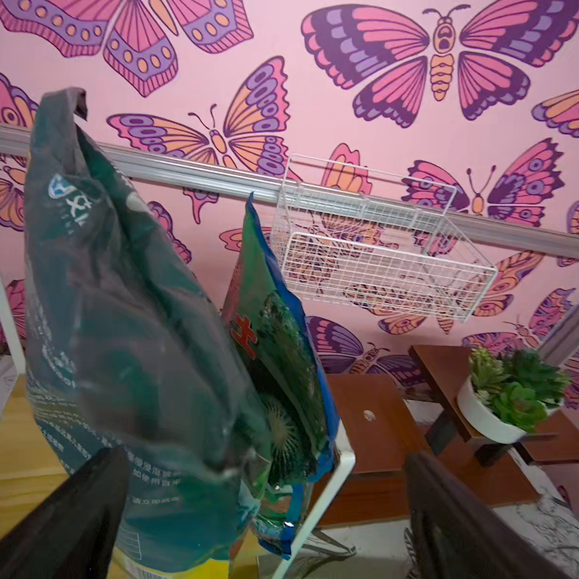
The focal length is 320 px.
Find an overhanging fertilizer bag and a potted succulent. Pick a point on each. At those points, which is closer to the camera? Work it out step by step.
Overhanging fertilizer bag: pixel (263, 312), depth: about 22.1 cm
Potted succulent: pixel (511, 392), depth: about 38.4 cm
Depths: 22.1 < 38.4
Closer: overhanging fertilizer bag
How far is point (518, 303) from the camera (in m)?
0.667
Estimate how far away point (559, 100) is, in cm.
46.0
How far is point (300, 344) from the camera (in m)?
0.184
